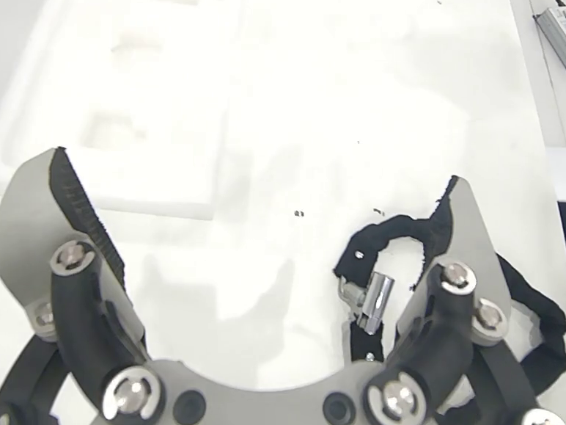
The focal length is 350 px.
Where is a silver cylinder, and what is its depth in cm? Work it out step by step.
Position in the image: (380, 285)
Endpoints: (365, 331), (384, 274)
Apparent size = sqrt((384 - 365)^2 + (331 - 274)^2) = 60 px
Physical size ≈ 4.8 cm
Distance = focal length * physical size / apparent size = 350 * 4.8 / 60 = 28.0 cm
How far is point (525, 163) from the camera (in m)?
0.39
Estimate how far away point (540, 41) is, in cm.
132.4
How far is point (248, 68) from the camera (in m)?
0.40
